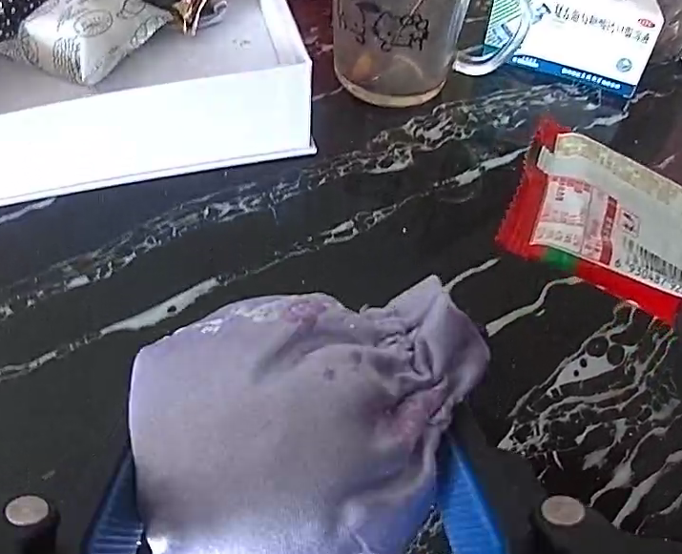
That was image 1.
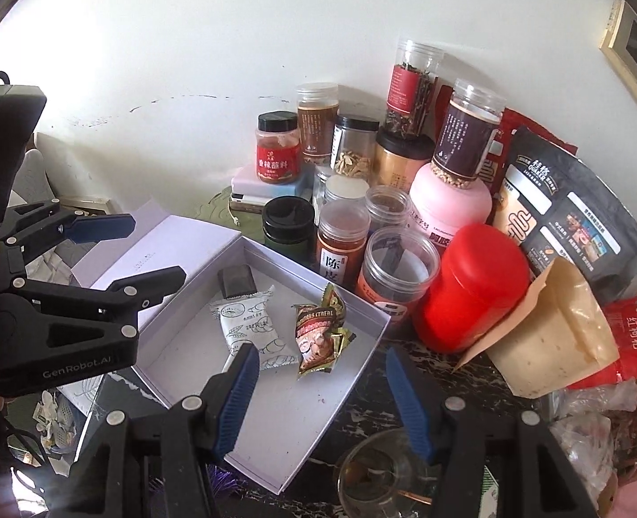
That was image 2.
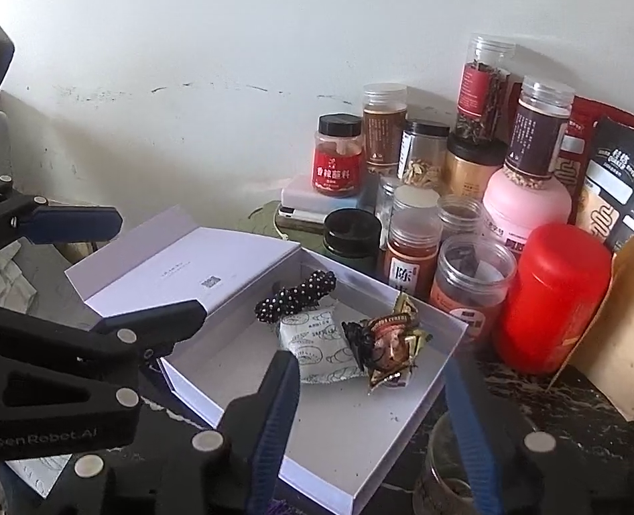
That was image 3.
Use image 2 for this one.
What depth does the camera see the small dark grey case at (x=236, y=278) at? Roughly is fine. 0.34 m.
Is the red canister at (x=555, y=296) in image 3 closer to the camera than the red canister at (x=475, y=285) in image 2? No.
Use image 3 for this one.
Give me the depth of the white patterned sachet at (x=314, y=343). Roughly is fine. 0.39 m.
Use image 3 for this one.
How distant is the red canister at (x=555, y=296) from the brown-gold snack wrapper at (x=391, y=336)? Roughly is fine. 0.17 m.
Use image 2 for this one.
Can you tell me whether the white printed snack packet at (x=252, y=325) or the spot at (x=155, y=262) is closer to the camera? The white printed snack packet at (x=252, y=325).
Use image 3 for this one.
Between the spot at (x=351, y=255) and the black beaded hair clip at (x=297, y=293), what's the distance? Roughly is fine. 0.10 m.
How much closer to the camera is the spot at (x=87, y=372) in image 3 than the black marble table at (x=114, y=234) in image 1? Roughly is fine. 0.18 m.
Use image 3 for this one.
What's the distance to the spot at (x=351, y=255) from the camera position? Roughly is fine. 0.49 m.
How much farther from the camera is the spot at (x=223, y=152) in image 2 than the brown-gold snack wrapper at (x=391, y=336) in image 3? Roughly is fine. 0.09 m.
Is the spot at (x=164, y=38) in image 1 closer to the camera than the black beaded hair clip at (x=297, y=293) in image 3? Yes.
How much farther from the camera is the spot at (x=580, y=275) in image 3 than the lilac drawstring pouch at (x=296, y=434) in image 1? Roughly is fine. 0.24 m.
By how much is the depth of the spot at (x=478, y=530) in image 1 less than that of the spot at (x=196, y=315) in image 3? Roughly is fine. 0.08 m.
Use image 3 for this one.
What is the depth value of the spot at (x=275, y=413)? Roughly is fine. 0.09 m.
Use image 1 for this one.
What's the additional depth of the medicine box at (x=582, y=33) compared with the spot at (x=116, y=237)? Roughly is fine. 0.07 m.
